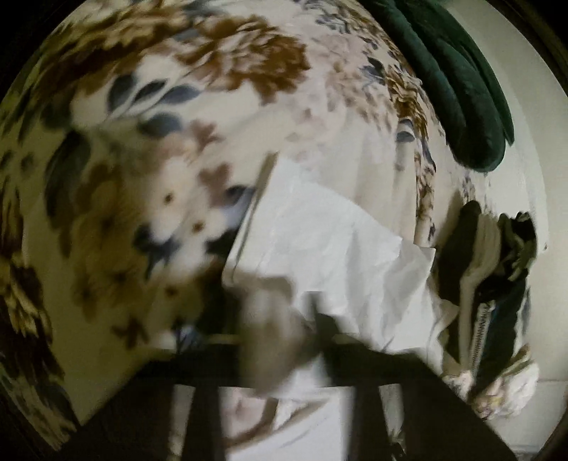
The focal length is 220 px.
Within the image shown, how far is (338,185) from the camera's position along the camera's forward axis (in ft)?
0.412

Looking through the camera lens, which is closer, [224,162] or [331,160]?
[224,162]

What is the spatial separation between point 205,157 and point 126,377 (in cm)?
11.2

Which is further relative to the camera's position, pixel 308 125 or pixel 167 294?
pixel 308 125

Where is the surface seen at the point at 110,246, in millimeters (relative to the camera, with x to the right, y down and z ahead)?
(-73, 3, 68)

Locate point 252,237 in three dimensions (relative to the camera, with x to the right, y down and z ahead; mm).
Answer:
(-15, -1, 97)

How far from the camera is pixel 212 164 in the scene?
90 mm

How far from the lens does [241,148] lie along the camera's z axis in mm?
97

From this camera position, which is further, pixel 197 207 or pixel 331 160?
pixel 331 160

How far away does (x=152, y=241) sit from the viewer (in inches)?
3.04

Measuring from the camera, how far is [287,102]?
11.2 cm

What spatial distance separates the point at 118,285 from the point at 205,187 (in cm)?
5.8

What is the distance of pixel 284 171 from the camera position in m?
0.107

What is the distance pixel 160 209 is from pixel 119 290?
3.9cm

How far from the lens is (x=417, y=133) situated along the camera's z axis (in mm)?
197

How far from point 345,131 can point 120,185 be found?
140 mm

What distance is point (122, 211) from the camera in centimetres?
7.1

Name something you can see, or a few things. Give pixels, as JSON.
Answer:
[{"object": "green cushion", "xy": [458, 82]}]
